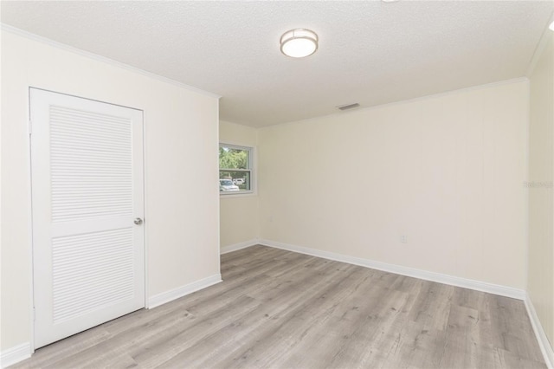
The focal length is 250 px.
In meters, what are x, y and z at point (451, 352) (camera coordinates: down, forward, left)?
(1.31, 1.96, -1.35)

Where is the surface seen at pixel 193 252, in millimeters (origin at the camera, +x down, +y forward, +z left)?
(832, 3088, 1023)

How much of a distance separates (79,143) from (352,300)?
123 inches

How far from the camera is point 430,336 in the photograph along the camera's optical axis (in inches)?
85.1

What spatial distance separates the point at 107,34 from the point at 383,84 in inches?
108

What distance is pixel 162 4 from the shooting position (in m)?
1.62

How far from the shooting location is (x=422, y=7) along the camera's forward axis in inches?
64.6

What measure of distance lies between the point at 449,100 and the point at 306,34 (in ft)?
7.82

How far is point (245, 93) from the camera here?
3.23 m

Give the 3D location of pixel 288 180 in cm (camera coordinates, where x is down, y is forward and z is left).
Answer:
(-8, 495, -23)

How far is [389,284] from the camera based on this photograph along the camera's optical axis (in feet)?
10.7

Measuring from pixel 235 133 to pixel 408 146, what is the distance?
302cm

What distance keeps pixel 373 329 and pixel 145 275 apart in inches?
90.7

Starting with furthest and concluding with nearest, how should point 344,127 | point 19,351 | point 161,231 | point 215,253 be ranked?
point 344,127, point 215,253, point 161,231, point 19,351

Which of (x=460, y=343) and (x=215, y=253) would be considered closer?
(x=460, y=343)

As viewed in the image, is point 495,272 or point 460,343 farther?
point 495,272

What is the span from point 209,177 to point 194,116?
0.77 m

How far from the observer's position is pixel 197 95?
10.2 ft

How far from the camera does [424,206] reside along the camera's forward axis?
135 inches

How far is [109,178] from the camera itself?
2.39 meters

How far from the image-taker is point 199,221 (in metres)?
3.15

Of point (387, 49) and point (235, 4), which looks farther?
point (387, 49)

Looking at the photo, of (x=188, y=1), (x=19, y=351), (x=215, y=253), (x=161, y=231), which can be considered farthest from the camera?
(x=215, y=253)
